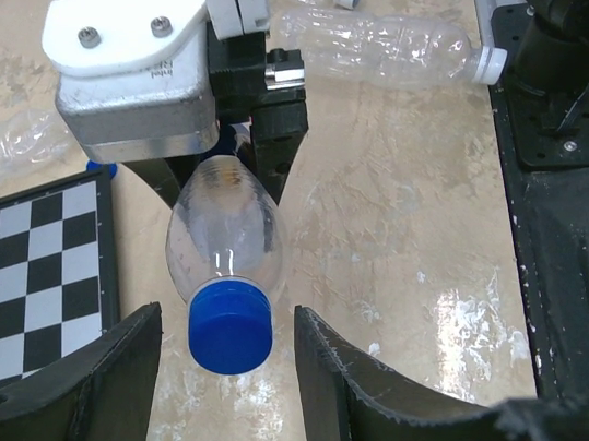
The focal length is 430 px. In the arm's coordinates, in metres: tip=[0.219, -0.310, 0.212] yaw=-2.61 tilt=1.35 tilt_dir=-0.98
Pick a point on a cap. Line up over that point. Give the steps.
Cap: pixel (228, 310)
Going straight down, the gripper lands at: (226, 318)
Error right in the image ≈ 0.006 m
Error up in the image ≈ -0.004 m
Image right, in the arm's axes = (cos(yaw), sin(yaw)) = (cos(-2.61), sin(-2.61)) = (-0.862, -0.507)
Image up, in the arm's axes = (-sin(yaw), cos(yaw)) = (0.507, -0.862)
Move = error right · image right + error up · image up = 0.006 · (-0.862, -0.507) + (-0.004) · (0.507, -0.862) = (-0.007, 0.000) m
Goal = tip + move = (0.219, -0.310) + (-0.007, 0.000) = (0.212, -0.310) m
Distance to move = √((-0.007)² + 0.000²) = 0.007 m
Already lined up (within 0.02 m)? 0.007 < 0.02, so yes
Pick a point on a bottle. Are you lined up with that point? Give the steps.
Bottle: pixel (399, 52)
Going straight down, the gripper lands at: (226, 318)
Error right in the image ≈ 0.117 m
Error up in the image ≈ 0.301 m
Image right, in the arm's axes = (cos(yaw), sin(yaw)) = (cos(-2.61), sin(-2.61)) = (-0.862, -0.507)
Image up, in the arm's axes = (-sin(yaw), cos(yaw)) = (0.507, -0.862)
Move = error right · image right + error up · image up = 0.117 · (-0.862, -0.507) + 0.301 · (0.507, -0.862) = (0.052, -0.319) m
Goal = tip + move = (0.219, -0.310) + (0.052, -0.319) = (0.271, -0.629) m
Distance to move = √(0.052² + (-0.319)²) = 0.323 m
Lined up (within 0.02 m)? 0.323 ≥ 0.02, so no
